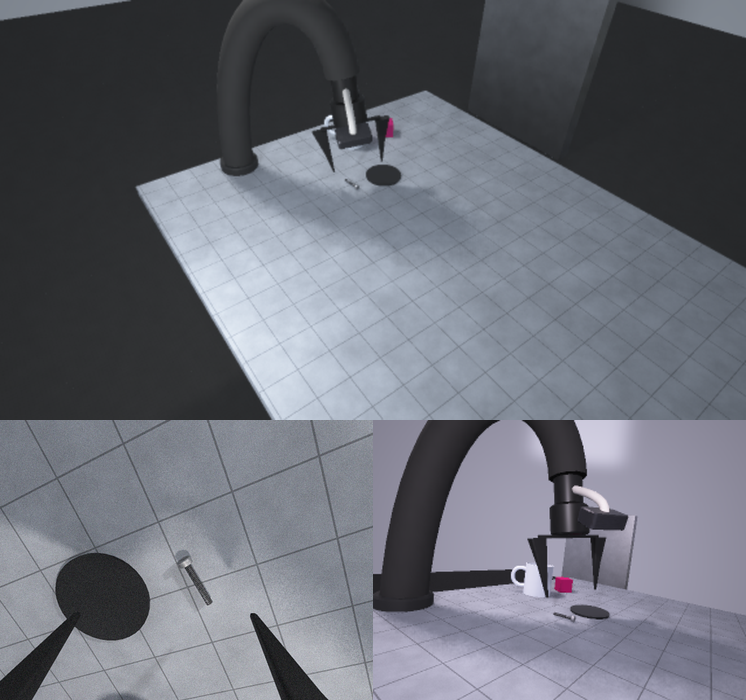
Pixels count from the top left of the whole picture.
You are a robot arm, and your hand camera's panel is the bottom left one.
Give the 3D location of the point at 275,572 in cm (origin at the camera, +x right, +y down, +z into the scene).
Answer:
(6.9, 1.0, 17.7)

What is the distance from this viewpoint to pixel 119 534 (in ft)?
0.594

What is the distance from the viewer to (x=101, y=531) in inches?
7.17

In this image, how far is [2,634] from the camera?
23.2 cm

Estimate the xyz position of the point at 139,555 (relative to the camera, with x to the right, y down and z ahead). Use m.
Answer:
(-0.038, -0.004, 0.185)

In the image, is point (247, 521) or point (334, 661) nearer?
point (247, 521)

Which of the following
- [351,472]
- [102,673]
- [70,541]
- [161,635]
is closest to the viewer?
[351,472]

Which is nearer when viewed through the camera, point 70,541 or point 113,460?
point 113,460

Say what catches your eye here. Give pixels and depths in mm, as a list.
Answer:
- bolt [195, 578]: 178 mm
- coaster [103, 596]: 198 mm

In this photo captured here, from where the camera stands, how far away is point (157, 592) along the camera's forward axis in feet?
0.639

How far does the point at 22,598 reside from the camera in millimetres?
213

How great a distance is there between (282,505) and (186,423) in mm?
86

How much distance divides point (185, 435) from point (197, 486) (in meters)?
0.034

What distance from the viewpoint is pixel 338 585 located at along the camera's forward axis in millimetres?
175

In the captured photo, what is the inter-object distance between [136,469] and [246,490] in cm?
8.0

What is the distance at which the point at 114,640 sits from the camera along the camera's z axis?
213mm

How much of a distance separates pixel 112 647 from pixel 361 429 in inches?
10.15

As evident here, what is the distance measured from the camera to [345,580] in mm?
173
